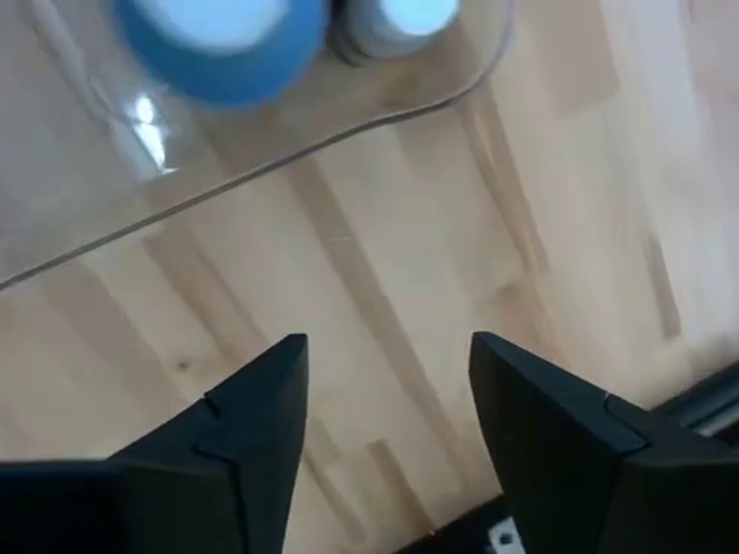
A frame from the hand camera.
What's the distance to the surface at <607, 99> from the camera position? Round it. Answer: about 29 cm
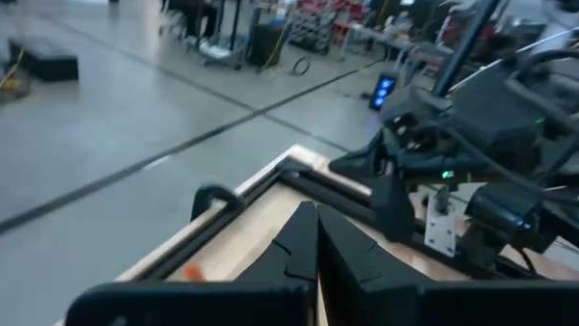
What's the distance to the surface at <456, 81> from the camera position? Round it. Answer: about 96 cm
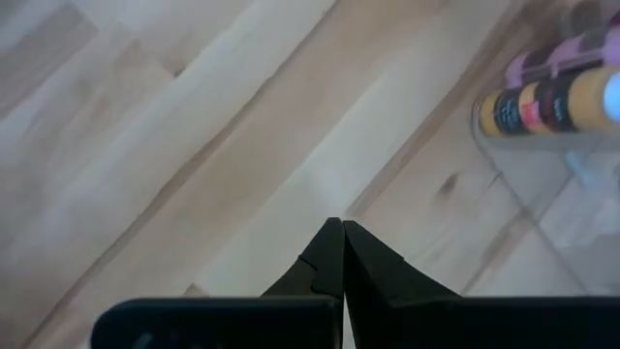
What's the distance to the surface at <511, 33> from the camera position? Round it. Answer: about 23 cm
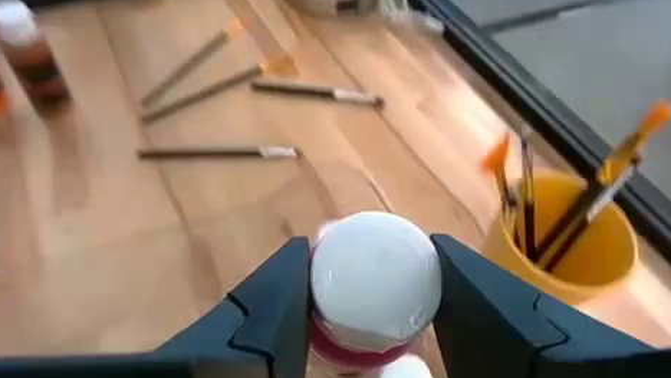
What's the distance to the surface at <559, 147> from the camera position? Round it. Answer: about 45 cm
